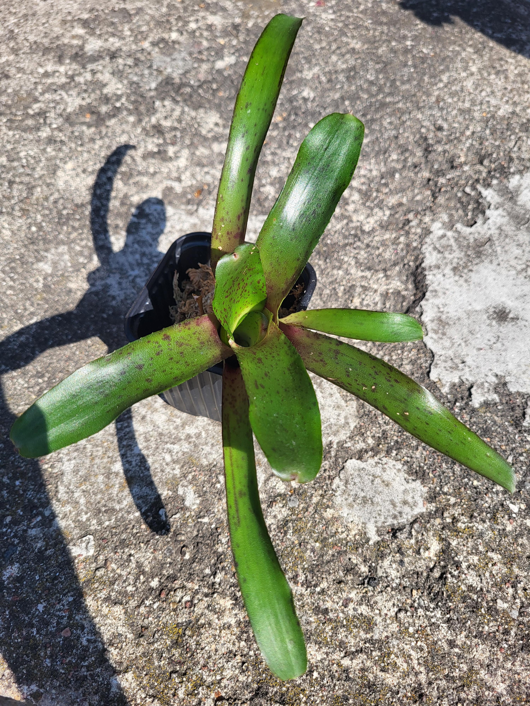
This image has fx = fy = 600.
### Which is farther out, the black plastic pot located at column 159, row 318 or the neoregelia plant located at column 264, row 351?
The black plastic pot

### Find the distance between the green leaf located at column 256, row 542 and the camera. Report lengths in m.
0.365 m

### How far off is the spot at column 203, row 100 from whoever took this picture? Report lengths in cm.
65.6 cm

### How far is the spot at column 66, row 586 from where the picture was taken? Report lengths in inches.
17.3 in

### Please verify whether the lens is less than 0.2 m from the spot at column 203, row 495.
No

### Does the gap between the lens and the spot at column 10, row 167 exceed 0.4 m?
Yes

